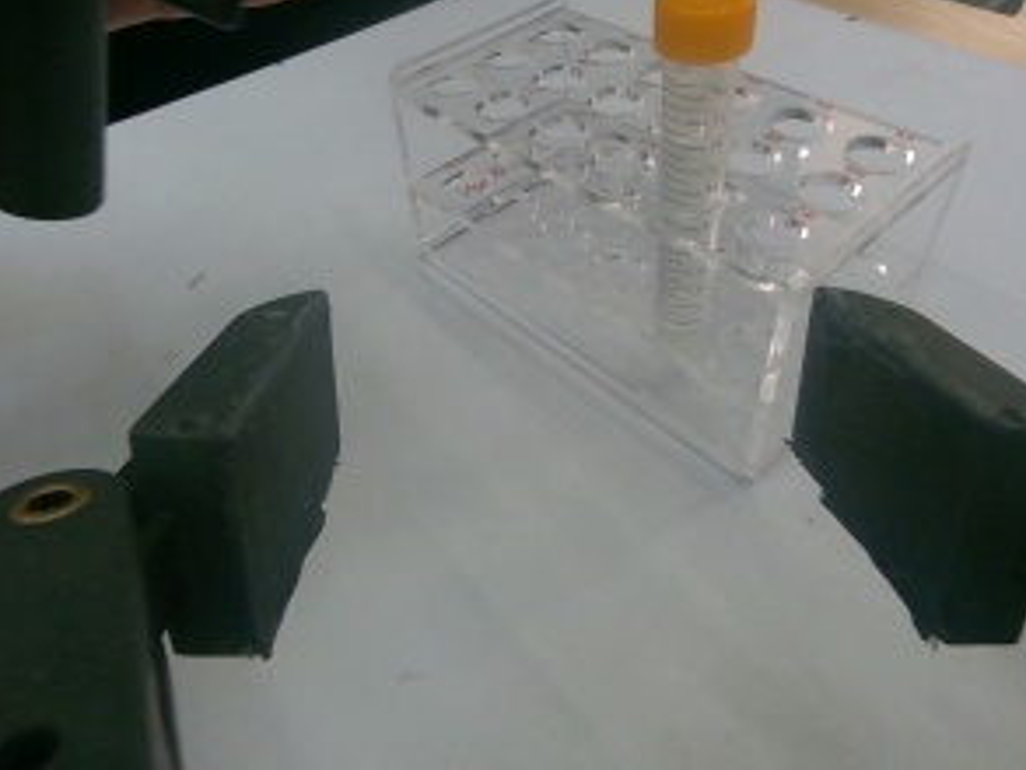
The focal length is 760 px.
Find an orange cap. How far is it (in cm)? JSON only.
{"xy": [702, 1], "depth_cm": 15.4}
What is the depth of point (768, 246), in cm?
17.9
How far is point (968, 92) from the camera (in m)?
0.353
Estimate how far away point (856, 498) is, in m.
0.093
